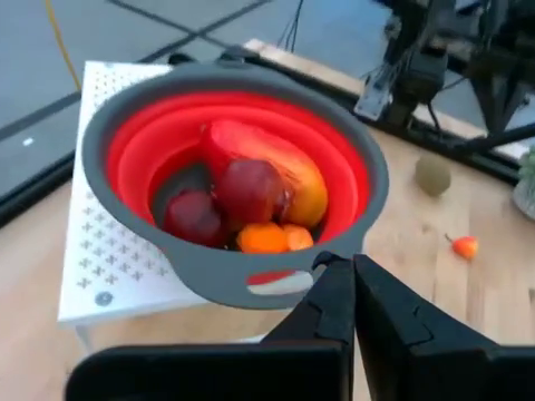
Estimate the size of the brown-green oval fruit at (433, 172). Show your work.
Actual span: about 7.0 cm
Edges: (433, 155), (433, 195)
Span in the image = 195 - 155 = 40 px
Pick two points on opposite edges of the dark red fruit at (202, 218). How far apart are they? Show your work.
Actual span: about 3.9 cm
Edges: (167, 209), (225, 224)
Span in the image = sqrt((225 - 167)^2 + (224 - 209)^2) = 60 px
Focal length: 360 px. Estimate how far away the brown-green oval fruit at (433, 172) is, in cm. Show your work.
Distance from the camera = focal length * actual span / span in the image = 360 * 7.0 / 40 = 63.0 cm
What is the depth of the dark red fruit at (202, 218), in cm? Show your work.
Distance from the camera = focal length * actual span / span in the image = 360 * 3.9 / 60 = 23.4 cm
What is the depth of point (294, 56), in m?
0.852
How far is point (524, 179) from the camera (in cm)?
62.1
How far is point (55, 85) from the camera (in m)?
1.940
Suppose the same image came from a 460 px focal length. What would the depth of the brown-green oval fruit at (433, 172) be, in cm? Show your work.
Distance from the camera = focal length * actual span / span in the image = 460 * 7.0 / 40 = 80.5 cm
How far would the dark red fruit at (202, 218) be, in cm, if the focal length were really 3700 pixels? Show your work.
Distance from the camera = focal length * actual span / span in the image = 3700 * 3.9 / 60 = 240.5 cm
